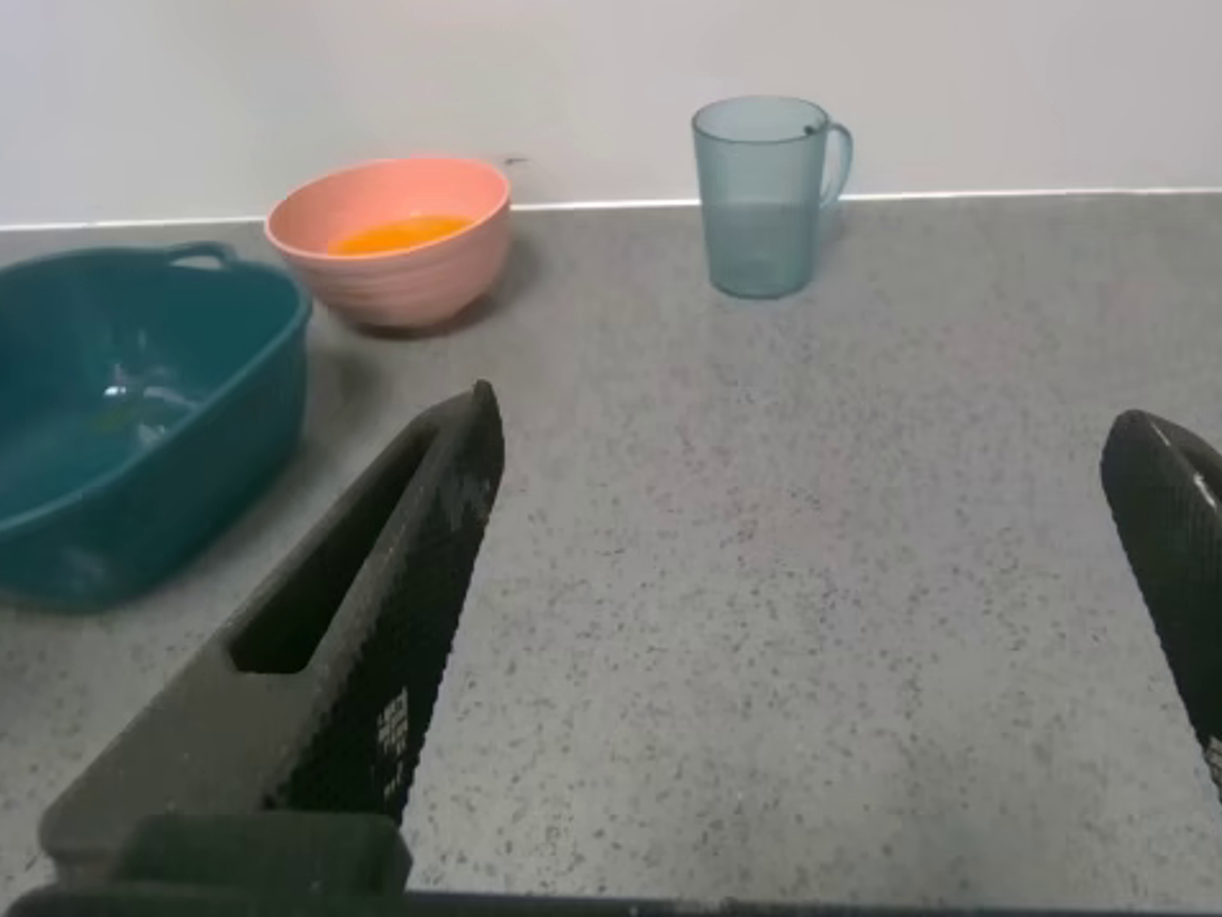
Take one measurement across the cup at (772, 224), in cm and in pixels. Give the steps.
True size: about 12.9 cm
Opposite edges: (772, 98), (772, 298)
Size in pixels = 298 - 98 = 200 px
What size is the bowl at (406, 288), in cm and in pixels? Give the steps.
True size: about 14.1 cm
Opposite edges: (272, 243), (508, 243)
Size in pixels = 508 - 272 = 236 px
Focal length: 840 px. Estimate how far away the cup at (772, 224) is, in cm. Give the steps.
Distance from the camera = focal length * true size / size in pixels = 840 * 12.9 / 200 = 54.2 cm
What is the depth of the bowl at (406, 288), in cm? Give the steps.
Distance from the camera = focal length * true size / size in pixels = 840 * 14.1 / 236 = 50.2 cm
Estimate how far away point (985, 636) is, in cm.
34.8
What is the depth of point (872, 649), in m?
0.345
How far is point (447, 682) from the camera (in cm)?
33.7
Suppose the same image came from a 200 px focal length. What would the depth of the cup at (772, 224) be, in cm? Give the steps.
Distance from the camera = focal length * true size / size in pixels = 200 * 12.9 / 200 = 12.9 cm
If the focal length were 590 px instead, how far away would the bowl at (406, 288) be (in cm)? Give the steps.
Distance from the camera = focal length * true size / size in pixels = 590 * 14.1 / 236 = 35.2 cm
